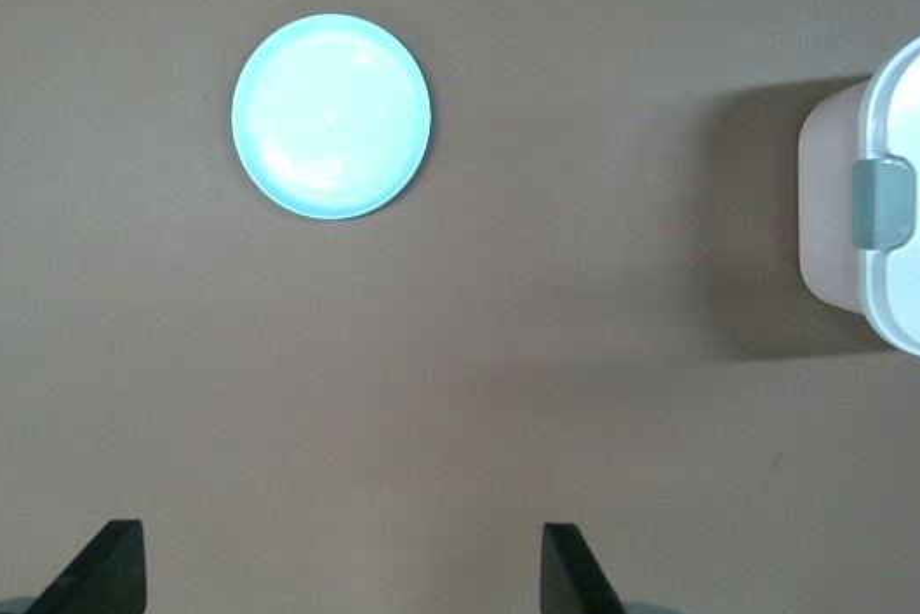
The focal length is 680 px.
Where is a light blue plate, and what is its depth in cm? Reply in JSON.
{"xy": [331, 100], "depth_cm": 63.2}
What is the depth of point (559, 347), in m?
0.659
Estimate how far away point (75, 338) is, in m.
0.681
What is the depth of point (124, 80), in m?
0.645
